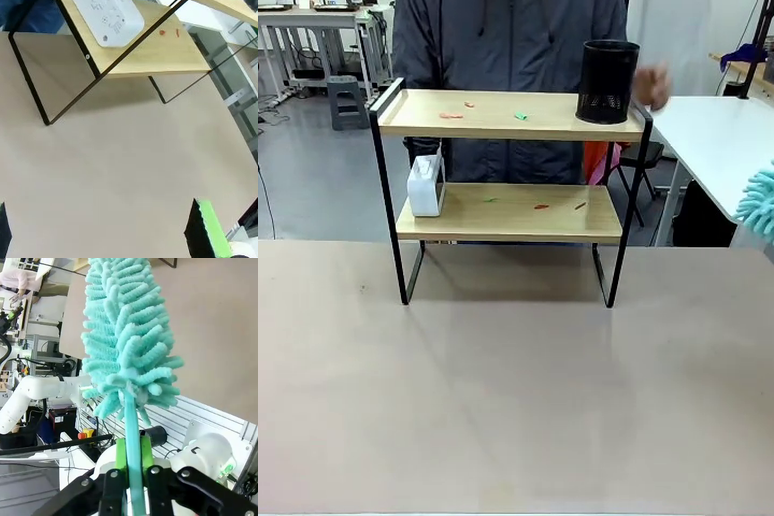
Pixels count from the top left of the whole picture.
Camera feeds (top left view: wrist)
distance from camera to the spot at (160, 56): 62.9 cm
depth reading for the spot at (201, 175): 86.0 cm
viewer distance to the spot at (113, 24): 48.2 cm
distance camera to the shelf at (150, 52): 61.2 cm
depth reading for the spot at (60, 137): 58.9 cm
